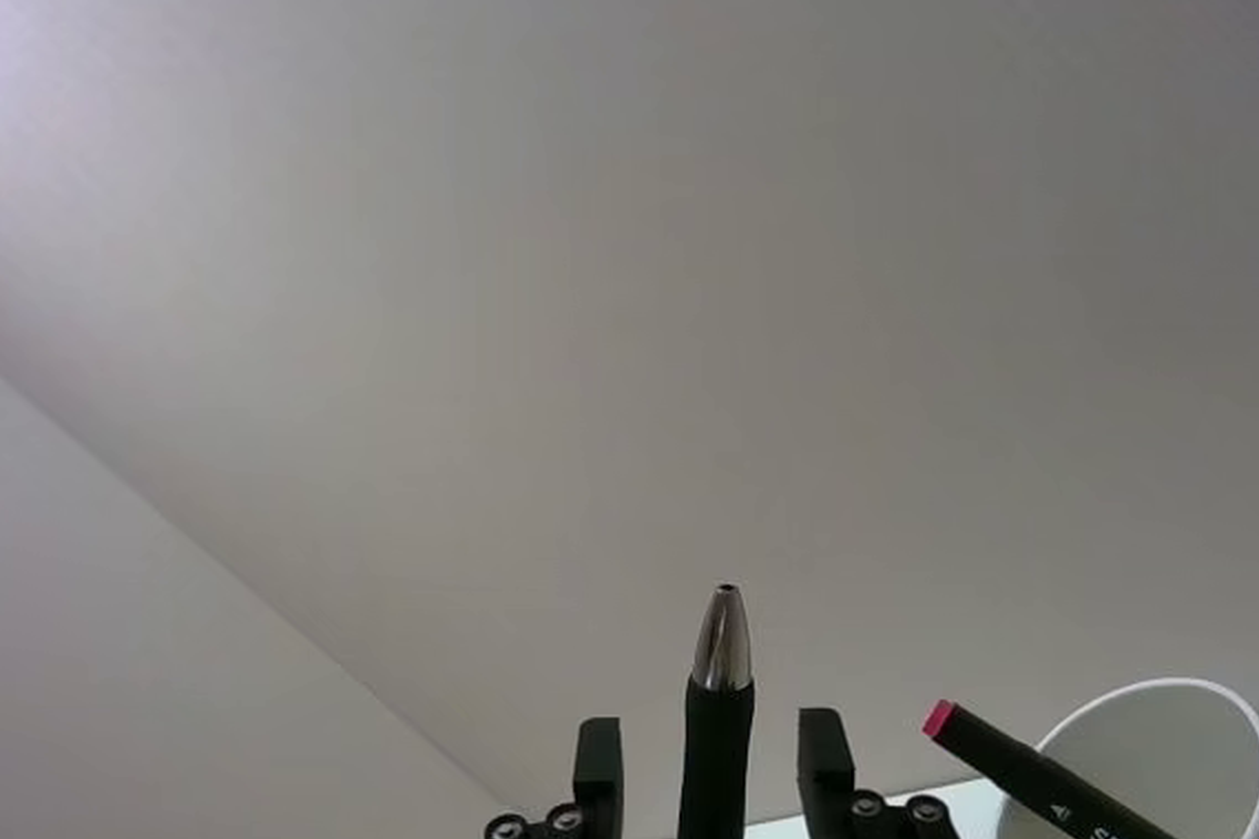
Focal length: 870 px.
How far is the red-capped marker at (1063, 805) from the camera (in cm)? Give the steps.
True size ≈ 1.8 cm
Edge pixels: (1051, 825), (1083, 777)
Size in pixels = √((1083 - 1051)² + (825 - 777)²) = 58 px
Distance from the camera = focal length × true size / size in pixels = 870 × 1.8 / 58 = 27.0 cm
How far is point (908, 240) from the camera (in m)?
0.316
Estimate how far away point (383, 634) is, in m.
0.781
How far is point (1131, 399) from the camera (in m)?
0.315
